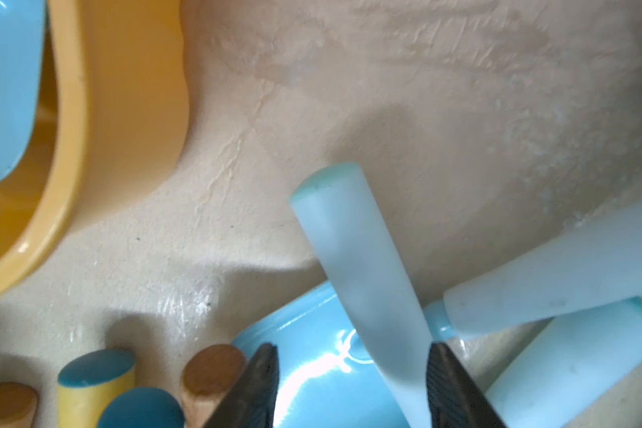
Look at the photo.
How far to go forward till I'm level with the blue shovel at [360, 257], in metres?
0.022 m.

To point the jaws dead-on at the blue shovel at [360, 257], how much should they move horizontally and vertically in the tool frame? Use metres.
Right by 0.002 m / up by 0.021 m.

